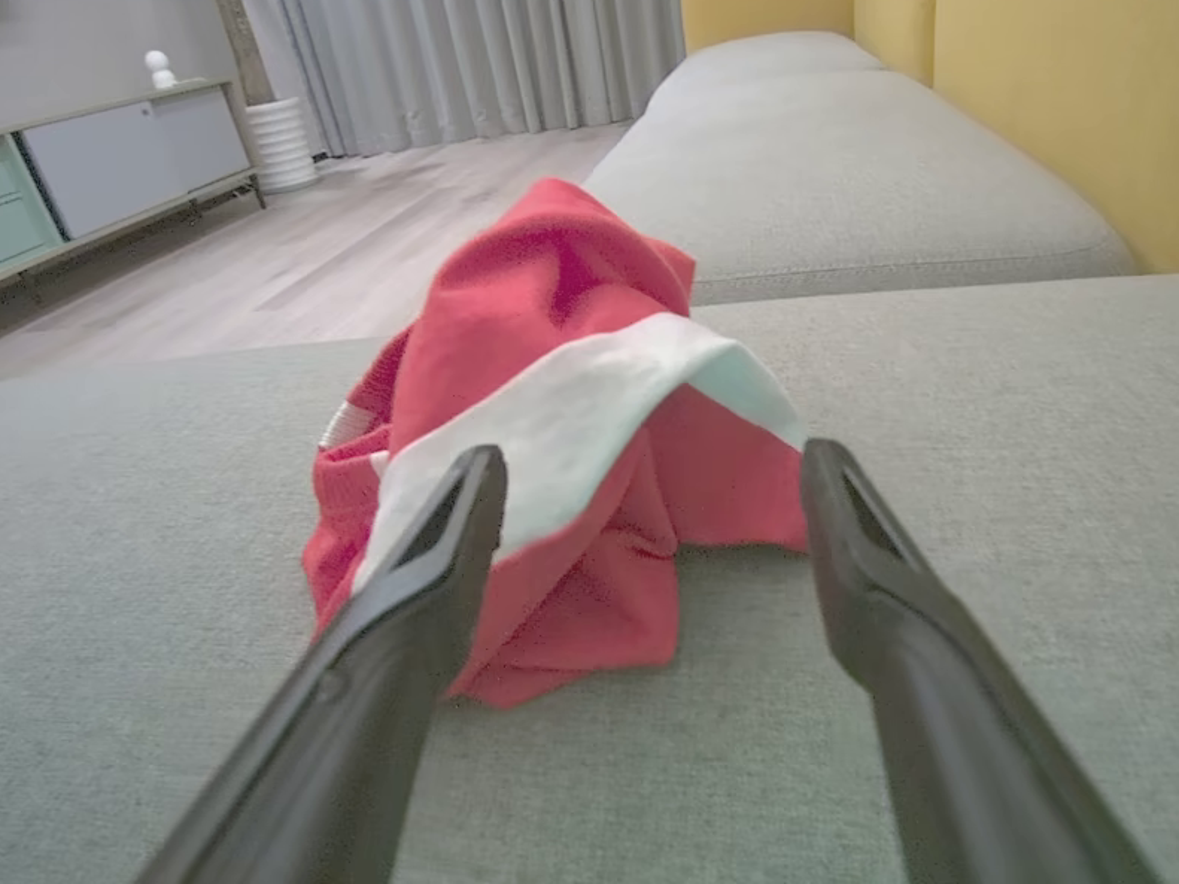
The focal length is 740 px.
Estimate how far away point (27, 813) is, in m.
0.205
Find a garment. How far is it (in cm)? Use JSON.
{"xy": [567, 301], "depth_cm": 19.5}
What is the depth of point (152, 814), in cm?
19.9
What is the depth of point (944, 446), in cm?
28.4
